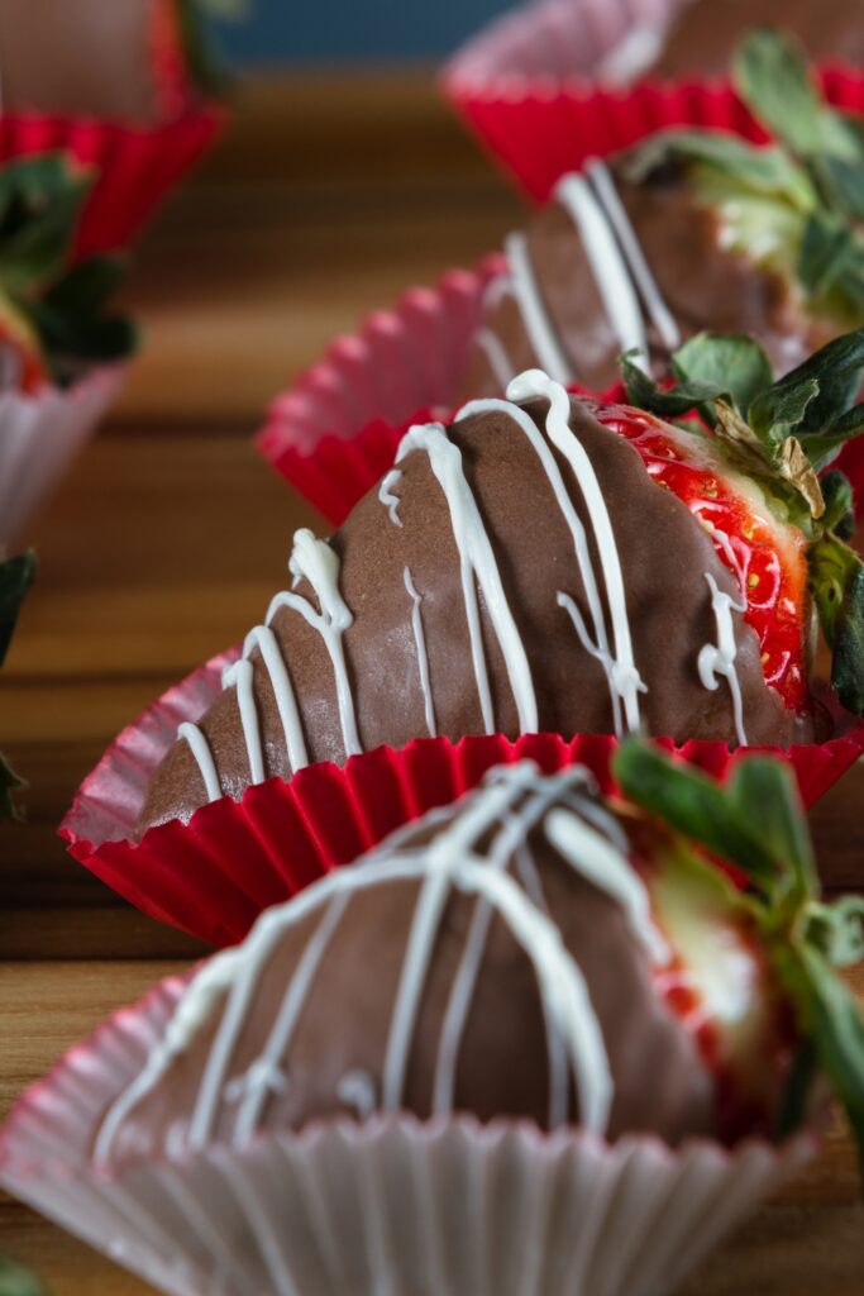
<question>What is the longest dimension of the white chocolate drizzle at pixel (439, 882)? Tell me briefly.</question>
<answer>around 3.3 cm</answer>
<question>Distance of the white chocolate drizzle at pixel (439, 882) from the lens? Answer in a sentence.</question>
<answer>I'd estimate 16.7 cm.</answer>
